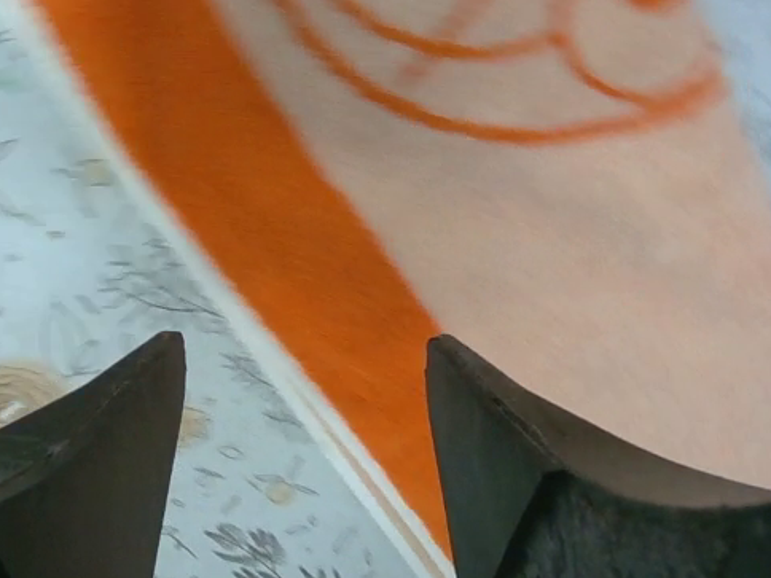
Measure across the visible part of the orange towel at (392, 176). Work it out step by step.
Actual span ≈ 17.7 cm
Edge pixels: (202, 246), (717, 58)
Span in the image = √((717 - 202)² + (246 - 58)²) = 548 px
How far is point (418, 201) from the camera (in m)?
0.215
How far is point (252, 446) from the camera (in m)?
0.245
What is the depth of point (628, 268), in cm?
24.1
